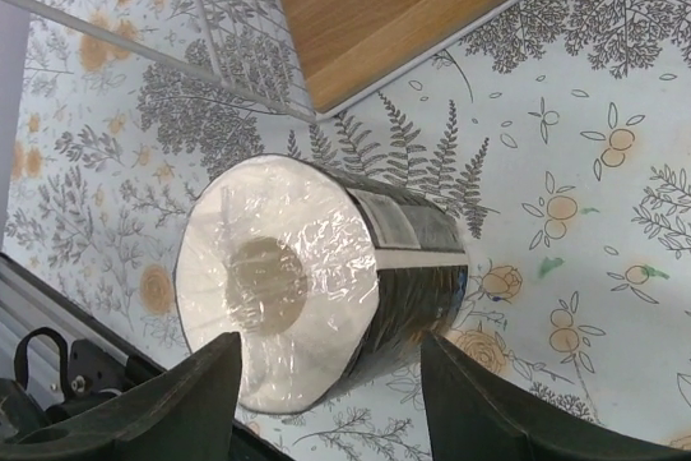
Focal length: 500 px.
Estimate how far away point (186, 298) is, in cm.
21.6
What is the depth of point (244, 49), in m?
0.329
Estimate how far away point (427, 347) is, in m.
0.137
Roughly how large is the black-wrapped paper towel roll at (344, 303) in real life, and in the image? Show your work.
Physical size ~ 12.8 cm
Edge pixels: (177, 260), (446, 329)
Size in pixels = sqrt((446 - 177)**2 + (329 - 260)**2) = 278 px
